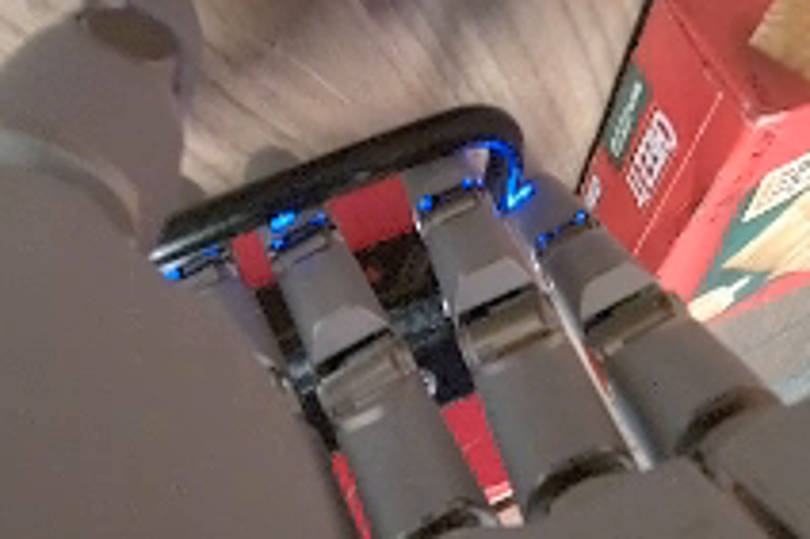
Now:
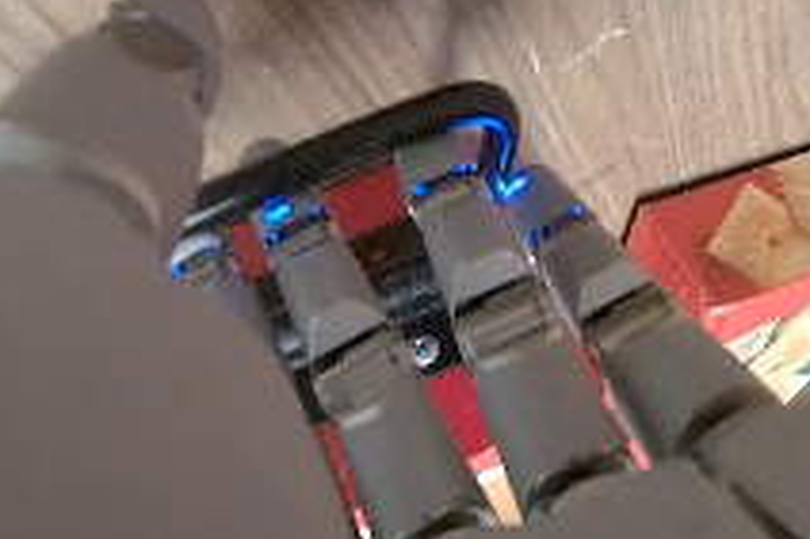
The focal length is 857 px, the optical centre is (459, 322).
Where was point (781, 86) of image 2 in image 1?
out of view
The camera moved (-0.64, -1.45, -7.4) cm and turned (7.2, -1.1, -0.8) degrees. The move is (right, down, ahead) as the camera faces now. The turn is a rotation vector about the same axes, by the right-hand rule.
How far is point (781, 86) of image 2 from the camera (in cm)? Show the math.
Same point in image 1: out of view, so can't triangulate
Estimated depth ≈ 30.3 cm
